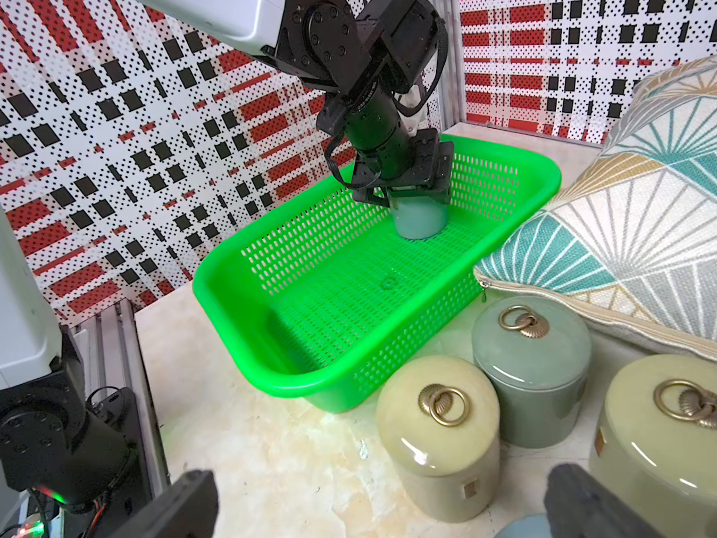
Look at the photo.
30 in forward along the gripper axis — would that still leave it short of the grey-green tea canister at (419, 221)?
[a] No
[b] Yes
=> [a]
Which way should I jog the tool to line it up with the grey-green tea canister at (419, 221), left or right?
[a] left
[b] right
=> [b]
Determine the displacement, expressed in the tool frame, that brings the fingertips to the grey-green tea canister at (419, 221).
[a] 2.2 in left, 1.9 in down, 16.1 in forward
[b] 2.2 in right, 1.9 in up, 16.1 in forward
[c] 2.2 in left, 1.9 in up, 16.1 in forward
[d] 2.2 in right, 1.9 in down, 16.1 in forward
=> [d]
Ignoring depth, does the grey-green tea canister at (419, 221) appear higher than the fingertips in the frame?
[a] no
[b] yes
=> [b]
